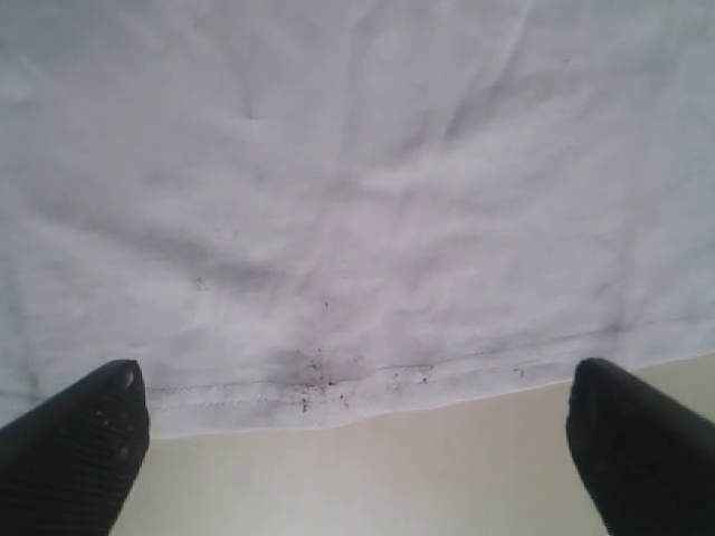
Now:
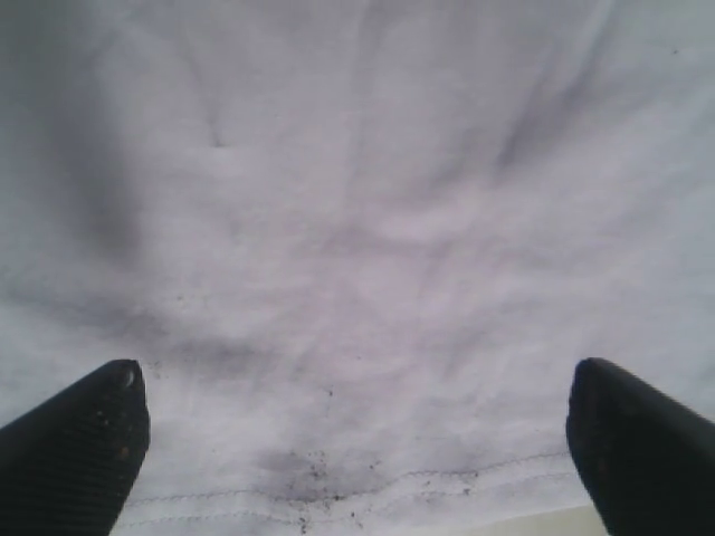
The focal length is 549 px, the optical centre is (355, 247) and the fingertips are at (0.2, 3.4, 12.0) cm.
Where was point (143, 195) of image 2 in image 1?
[194, 153]
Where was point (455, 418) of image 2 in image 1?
[416, 324]
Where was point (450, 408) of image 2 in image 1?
[412, 316]
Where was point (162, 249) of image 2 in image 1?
[206, 194]
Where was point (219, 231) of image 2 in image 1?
[248, 181]
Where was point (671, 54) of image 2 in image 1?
[564, 62]
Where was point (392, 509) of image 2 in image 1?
[370, 394]
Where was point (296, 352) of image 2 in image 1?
[301, 272]
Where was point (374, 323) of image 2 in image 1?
[358, 251]
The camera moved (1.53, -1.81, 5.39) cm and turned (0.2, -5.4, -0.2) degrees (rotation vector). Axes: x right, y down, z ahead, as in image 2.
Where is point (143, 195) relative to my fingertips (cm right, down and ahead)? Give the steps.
Match in image 1: (194, 153)
Lens distortion: small
With the camera's turn undone = (194, 153) rotated by (-0.2, 5.4, 0.2) degrees = (249, 157)
Disparity in x = 249 − 143 = 106 px
Pixels from centre = 249 − 355 = -106 px
Depth = (focal length × move right − pixels from centre × move ahead) / disparity = (549 × 1.53 − (-106) × 5.39) / 106 = (839.97 − (-571.34)) / 106 = 1411.31 / 106 = 13.3 cm
Right of the camera = (x − centre x) × depth / focal length = (143 − 355) × 13.3 / 549 = -5.1 cm
Down from the camera = (y − centre y) × depth / focal length = (195 − 247) × 13.3 / 549 = -1.3 cm
From the fingertips = (right, down, depth) − fingertips = (-5.1, -1.3, 13.3) − (0.2, 3.4, 12.0) = (-5.3, -4.7, 1.3) cm
Between the fingers? no
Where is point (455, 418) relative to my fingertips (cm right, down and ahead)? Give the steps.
Match in image 1: (416, 324)
Lens distortion: small
With the camera's turn undone = (416, 324) rotated by (-0.2, 5.4, 0.2) degrees = (469, 327)
Disparity in y = 327 − 418 = -91 px
Pixels from centre = 327 − 247 = 80 px
Depth = (focal length × move down − pixels from centre × move ahead) / disparity = (549 × (-1.81) − 80 × 5.39) / (-91) = (-993.69 − 431.2) / (-91) = -1424.89 / (-91) = 15.7 cm
Right of the camera = (x − centre x) × depth / focal length = (455 − 355) × 15.7 / 549 = 2.9 cm
Down from the camera = (y − centre y) × depth / focal length = (418 − 247) × 15.7 / 549 = 4.9 cm
From the fingertips = (right, down, depth) − fingertips = (2.9, 4.9, 15.7) − (0.2, 3.4, 12.0) = (2.7, 1.5, 3.7) cm
Between the fingers? no
